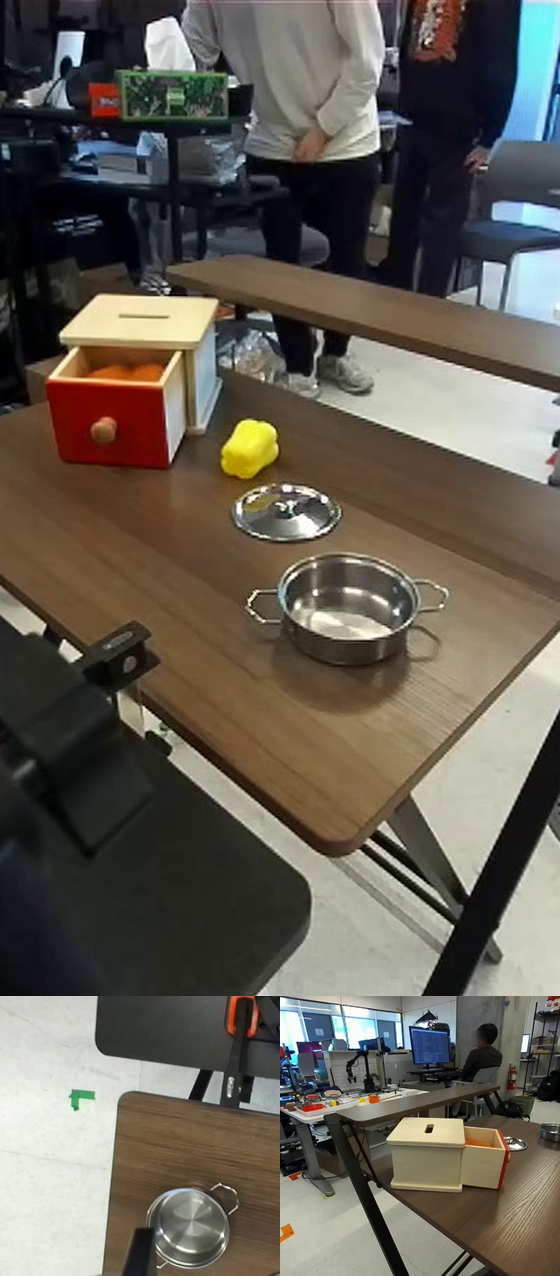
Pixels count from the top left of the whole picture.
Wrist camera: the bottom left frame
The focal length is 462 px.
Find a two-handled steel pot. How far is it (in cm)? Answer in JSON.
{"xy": [190, 1227], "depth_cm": 57.4}
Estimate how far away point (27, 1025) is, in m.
1.38
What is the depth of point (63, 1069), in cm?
139.0
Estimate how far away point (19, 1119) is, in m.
1.46
